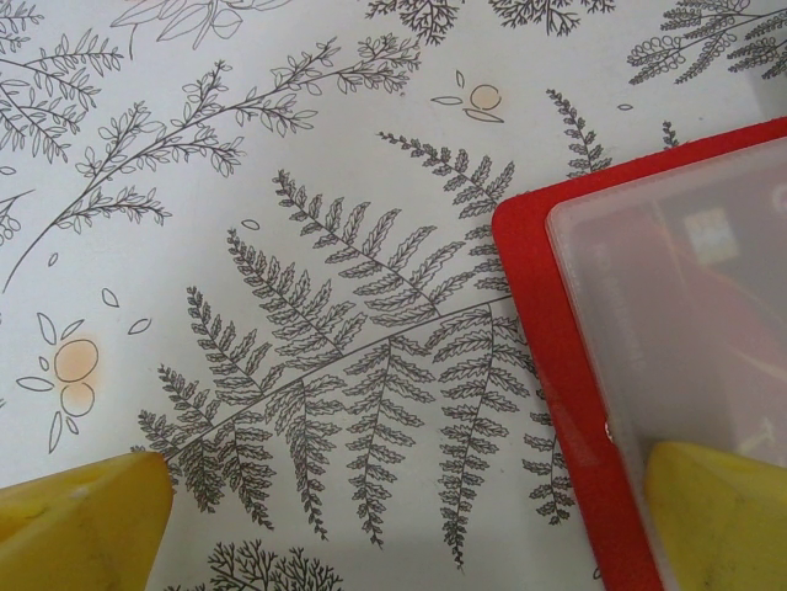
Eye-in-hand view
For the tool tip to get to the red cover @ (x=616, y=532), move it 0.04 meters right, 0.01 meters down and 0.00 meters back.
